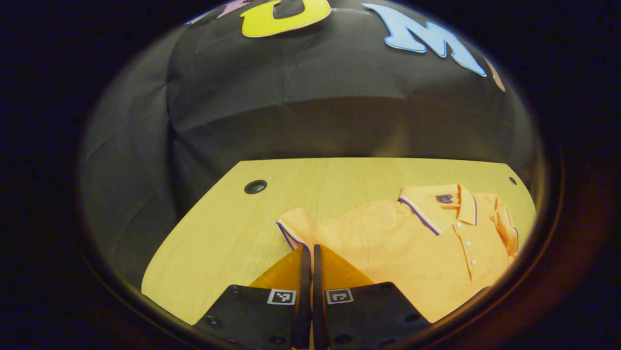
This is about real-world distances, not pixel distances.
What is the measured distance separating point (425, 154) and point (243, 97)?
570 mm

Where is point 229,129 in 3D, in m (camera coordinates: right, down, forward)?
(-0.271, -0.187, 0.446)

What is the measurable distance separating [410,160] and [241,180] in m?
0.447

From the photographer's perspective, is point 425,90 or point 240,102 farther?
point 240,102

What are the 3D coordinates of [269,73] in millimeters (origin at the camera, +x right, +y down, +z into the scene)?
(-110, -326, 320)

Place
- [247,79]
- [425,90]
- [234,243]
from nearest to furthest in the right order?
[234,243] < [425,90] < [247,79]

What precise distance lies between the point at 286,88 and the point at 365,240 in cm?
41.3

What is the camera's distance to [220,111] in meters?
0.411

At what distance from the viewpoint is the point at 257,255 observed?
185 mm

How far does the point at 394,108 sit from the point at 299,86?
9.67 inches

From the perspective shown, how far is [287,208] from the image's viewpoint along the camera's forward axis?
0.266 m

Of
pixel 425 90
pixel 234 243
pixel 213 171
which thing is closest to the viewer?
pixel 234 243

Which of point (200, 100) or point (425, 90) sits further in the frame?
point (200, 100)

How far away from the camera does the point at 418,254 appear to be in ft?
0.415

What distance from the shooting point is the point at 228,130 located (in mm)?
447

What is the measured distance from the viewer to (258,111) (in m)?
0.390

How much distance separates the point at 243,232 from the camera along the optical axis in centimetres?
22.4

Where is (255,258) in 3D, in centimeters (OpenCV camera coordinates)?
(-7.5, 12.6, 18.0)

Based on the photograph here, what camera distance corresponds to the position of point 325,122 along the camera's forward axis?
37.3 centimetres

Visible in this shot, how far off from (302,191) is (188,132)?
592mm

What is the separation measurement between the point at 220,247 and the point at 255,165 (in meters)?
0.294

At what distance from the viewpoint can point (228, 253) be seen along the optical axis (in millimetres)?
187

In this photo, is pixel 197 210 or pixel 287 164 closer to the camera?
pixel 197 210
